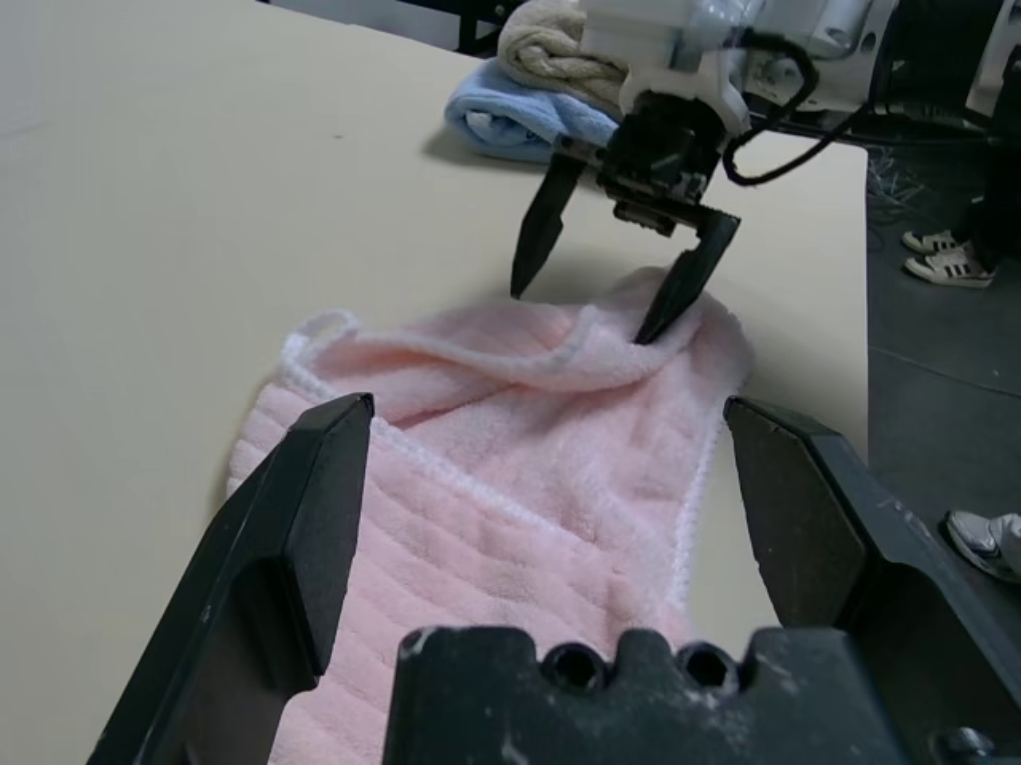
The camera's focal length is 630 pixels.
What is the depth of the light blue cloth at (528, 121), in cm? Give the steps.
Actual size ≈ 5.6 cm
Edges: (511, 158), (543, 92)
Size in pixels = √((543 − 511)² + (158 − 92)²) = 73 px
Depth = focal length × actual size ÷ size in pixels = 630 × 5.6 ÷ 73 = 48.3 cm
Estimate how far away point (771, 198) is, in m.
0.509
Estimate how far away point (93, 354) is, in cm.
29.9
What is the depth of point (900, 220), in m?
2.212
